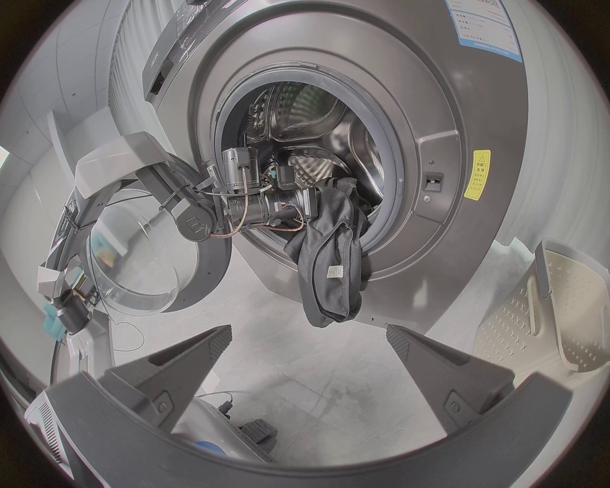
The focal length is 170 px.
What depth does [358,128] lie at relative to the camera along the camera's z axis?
35.7 centimetres

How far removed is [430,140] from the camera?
0.120m

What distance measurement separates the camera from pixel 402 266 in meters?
0.247

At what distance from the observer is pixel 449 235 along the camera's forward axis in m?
0.169

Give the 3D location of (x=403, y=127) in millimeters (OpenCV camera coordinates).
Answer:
(96, -114, 126)

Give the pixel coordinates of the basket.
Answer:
[572,297]

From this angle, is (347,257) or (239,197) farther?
(347,257)

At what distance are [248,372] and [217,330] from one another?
1.833 ft

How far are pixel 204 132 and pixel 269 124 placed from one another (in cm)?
30.9

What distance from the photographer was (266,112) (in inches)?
17.10

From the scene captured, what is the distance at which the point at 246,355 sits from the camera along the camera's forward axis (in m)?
0.506

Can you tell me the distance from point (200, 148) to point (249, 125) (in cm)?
11.3

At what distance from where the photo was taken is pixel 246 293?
0.727 meters

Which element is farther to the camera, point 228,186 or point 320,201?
point 320,201

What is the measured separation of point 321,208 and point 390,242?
12.8cm

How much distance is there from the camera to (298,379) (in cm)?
41.1

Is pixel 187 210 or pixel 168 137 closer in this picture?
pixel 187 210

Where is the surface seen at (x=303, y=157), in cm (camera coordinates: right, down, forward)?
(-0.4, -28.5, 51.0)
